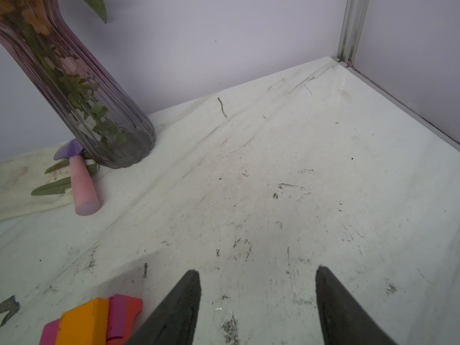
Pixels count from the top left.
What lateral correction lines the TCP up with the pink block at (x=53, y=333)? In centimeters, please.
16.5 centimeters left
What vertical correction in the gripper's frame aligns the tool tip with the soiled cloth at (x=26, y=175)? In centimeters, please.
6.9 centimeters down
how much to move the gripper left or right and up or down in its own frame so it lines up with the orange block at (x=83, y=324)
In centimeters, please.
12.9 centimeters left, 7.9 centimeters down
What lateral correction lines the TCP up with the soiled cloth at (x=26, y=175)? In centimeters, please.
37.5 centimeters left
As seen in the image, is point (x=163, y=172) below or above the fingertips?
above
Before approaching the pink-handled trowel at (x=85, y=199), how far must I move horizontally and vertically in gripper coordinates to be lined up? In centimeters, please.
22.6 centimeters left, 6.7 centimeters down
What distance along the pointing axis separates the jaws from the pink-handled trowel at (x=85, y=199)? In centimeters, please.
15.5 centimeters
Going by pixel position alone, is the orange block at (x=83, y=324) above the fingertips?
no
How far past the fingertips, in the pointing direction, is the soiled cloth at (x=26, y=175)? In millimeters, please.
221 millimeters
